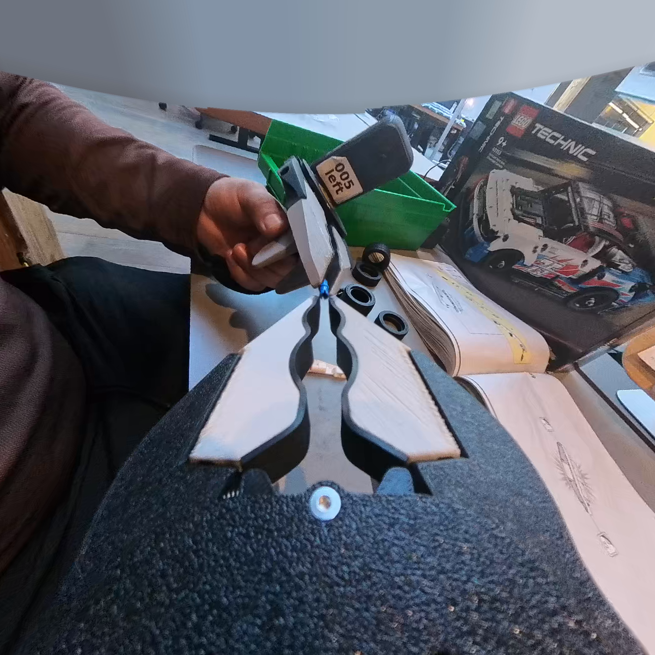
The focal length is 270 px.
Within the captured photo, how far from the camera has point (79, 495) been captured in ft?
0.730

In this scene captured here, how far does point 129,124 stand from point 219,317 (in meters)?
2.731

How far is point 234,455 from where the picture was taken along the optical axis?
0.064m

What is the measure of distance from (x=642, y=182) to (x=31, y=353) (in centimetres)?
65.0

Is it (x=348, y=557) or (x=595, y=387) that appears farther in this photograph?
(x=595, y=387)

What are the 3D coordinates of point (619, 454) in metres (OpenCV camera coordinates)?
(0.373, 0.162, 0.351)

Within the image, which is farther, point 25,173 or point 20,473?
point 25,173

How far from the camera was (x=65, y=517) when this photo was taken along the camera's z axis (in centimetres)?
20.9

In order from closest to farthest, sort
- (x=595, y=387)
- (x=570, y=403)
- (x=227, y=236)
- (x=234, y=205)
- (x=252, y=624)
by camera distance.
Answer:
1. (x=252, y=624)
2. (x=234, y=205)
3. (x=227, y=236)
4. (x=570, y=403)
5. (x=595, y=387)

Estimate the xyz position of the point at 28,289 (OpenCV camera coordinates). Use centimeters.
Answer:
(-33.2, -4.2, 30.5)

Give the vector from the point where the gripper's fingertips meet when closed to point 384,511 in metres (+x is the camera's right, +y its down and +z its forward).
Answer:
(0.011, 0.048, -0.102)

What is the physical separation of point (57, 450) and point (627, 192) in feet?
2.165

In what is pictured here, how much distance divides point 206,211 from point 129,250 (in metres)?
1.240

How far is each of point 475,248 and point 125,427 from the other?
61.6 cm

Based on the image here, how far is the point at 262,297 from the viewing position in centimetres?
31.4

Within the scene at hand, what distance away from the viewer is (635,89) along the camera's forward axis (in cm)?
433.0

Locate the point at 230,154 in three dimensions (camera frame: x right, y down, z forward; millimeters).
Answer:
(-197, -351, 558)

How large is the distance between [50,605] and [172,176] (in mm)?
332

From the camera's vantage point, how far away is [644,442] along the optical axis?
389mm

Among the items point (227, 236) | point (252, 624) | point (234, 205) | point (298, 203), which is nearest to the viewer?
point (252, 624)

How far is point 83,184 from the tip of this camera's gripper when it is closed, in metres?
0.285

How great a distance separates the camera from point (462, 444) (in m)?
0.067

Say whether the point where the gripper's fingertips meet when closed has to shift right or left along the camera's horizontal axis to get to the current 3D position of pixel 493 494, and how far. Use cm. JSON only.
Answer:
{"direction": "right", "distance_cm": 3.5}

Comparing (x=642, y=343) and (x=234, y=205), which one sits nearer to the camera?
(x=234, y=205)

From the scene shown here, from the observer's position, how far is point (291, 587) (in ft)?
0.136

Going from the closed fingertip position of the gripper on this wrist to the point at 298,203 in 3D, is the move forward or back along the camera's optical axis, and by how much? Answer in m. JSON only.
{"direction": "forward", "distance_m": 0.020}

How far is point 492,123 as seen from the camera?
511 millimetres
